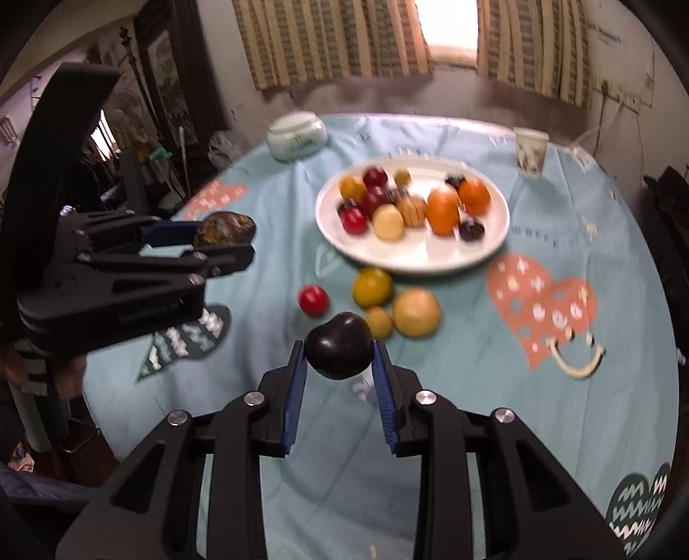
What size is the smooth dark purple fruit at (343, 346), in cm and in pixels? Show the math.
Physical size ≈ 3.1 cm
Edges: (311, 366), (370, 331)
Apparent size = √((370 − 311)² + (366 − 331)²) = 69 px
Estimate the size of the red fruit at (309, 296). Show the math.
Physical size ≈ 3.6 cm
Edges: (301, 288), (326, 313)
Apparent size = √((326 − 301)² + (313 − 288)²) = 35 px
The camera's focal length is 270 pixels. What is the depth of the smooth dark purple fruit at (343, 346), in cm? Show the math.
Distance from the camera = focal length × physical size / apparent size = 270 × 3.1 / 69 = 12.1 cm
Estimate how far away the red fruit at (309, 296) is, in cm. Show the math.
Distance from the camera = focal length × physical size / apparent size = 270 × 3.6 / 35 = 27.8 cm
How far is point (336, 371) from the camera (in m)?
0.112
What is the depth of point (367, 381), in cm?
22.1
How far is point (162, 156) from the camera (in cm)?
136.6
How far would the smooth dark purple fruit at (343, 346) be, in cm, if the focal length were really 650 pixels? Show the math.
Distance from the camera = focal length × physical size / apparent size = 650 × 3.1 / 69 = 29.2 cm
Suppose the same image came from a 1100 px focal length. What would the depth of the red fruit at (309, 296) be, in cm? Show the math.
Distance from the camera = focal length × physical size / apparent size = 1100 × 3.6 / 35 = 113.1 cm
